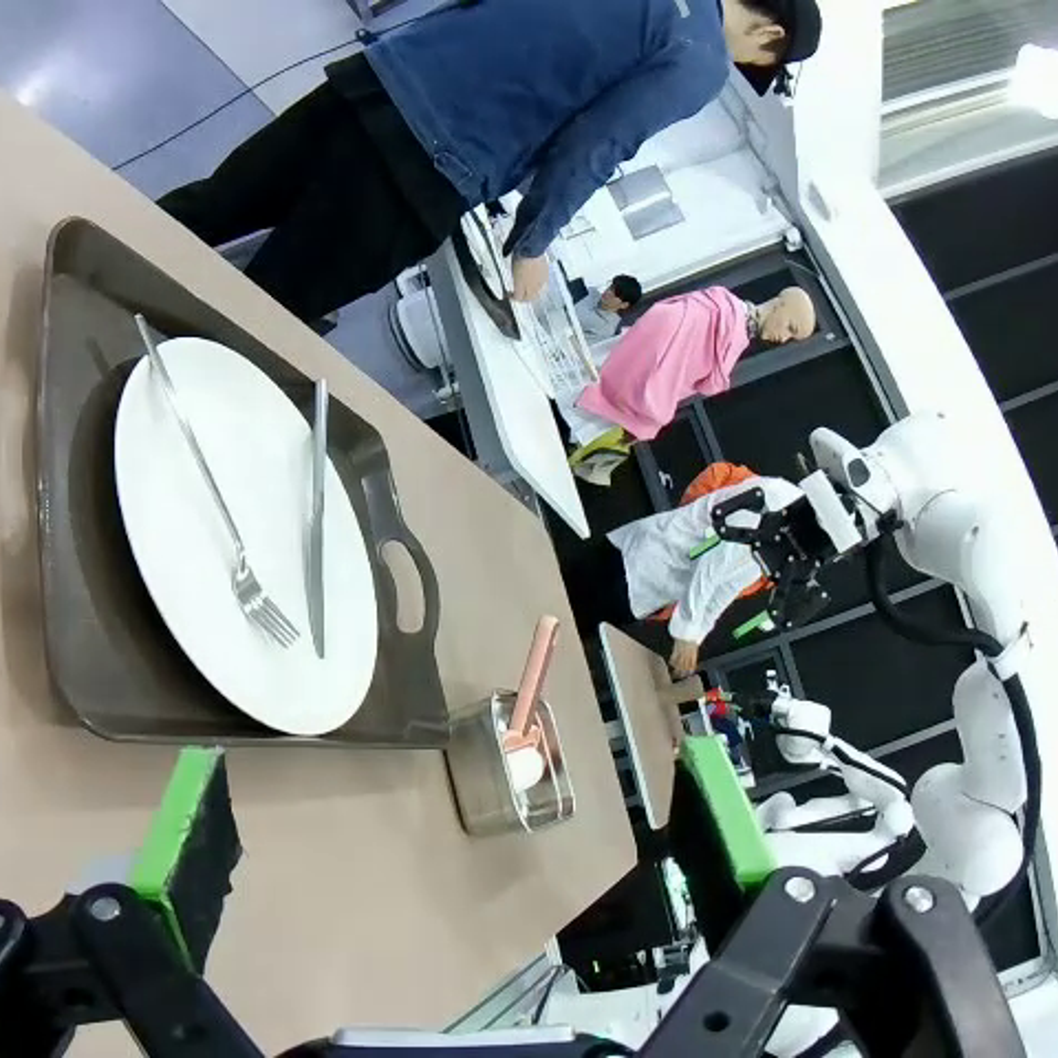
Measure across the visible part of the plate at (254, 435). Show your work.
Actual size ≈ 24.7 cm
Opposite edges: (162, 345), (327, 730)
Size in pixels = √((327 - 162)² + (730 - 345)²) = 419 px
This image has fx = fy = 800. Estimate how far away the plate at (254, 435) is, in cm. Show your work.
Distance from the camera = focal length · actual size / size in pixels = 800 · 24.7 / 419 = 47.2 cm
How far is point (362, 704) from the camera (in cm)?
55.8
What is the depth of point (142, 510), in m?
0.38
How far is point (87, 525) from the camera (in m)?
0.36
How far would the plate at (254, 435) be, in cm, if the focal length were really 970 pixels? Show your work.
Distance from the camera = focal length · actual size / size in pixels = 970 · 24.7 / 419 = 57.2 cm
